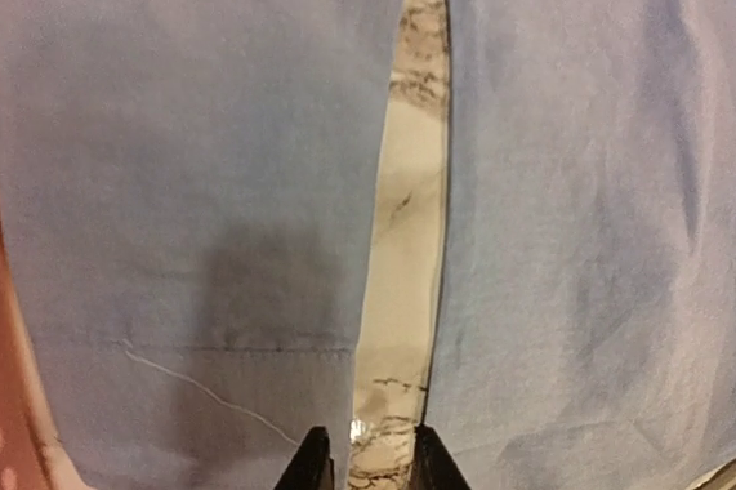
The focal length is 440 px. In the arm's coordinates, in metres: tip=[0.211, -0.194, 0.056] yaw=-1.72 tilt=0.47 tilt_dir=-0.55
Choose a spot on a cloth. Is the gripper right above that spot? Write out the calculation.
Cloth: at (190, 71)
Where the gripper would land: (351, 396)
Gap right in the picture ≈ -0.046 m
Gap up in the picture ≈ 0.093 m
Picture right, in the arm's axes = (cos(yaw), sin(yaw)) = (cos(-1.72), sin(-1.72)) = (-0.149, -0.989)
Picture up, in the arm's axes = (-sin(yaw), cos(yaw)) = (0.989, -0.149)
Move = gap right * picture right + gap up * picture up = -0.046 * (-0.149, -0.989) + 0.093 * (0.989, -0.149) = (0.099, 0.032) m
Goal = tip + move = (0.211, -0.194) + (0.099, 0.032) = (0.310, -0.162) m
Length of the move = sqrt(0.099^2 + 0.032^2) = 0.104 m
Lined up (within 0.02 m)? 0.104 >= 0.02, so no
